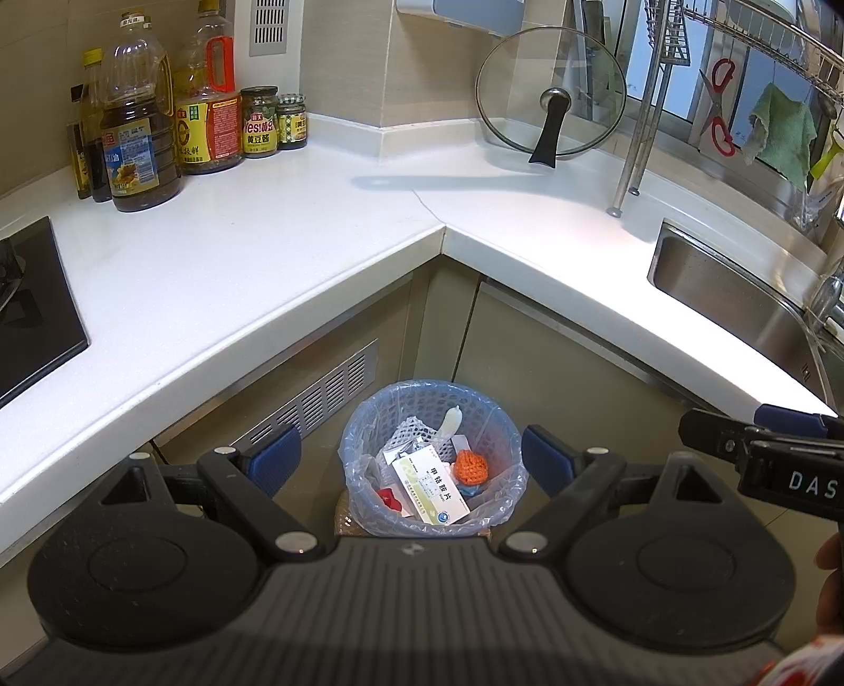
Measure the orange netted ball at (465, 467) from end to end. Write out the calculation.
Real size: about 5.1 cm
Edge pixels: (453, 467), (487, 467)
Apparent size = 487 - 453 = 34 px
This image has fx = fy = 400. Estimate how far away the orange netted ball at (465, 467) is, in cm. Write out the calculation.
Depth = focal length * real size / apparent size = 400 * 5.1 / 34 = 60.0 cm
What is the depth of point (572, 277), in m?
0.396
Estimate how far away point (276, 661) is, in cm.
3.5
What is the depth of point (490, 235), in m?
0.442
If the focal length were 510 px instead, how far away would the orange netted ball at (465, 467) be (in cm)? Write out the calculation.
Depth = focal length * real size / apparent size = 510 * 5.1 / 34 = 76.5 cm
